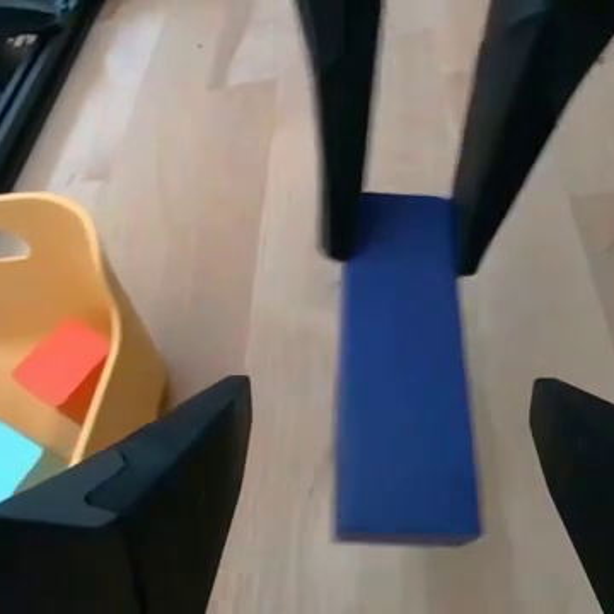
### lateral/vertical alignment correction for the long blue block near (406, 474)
0.0 centimeters to the right; 0.2 centimeters down.

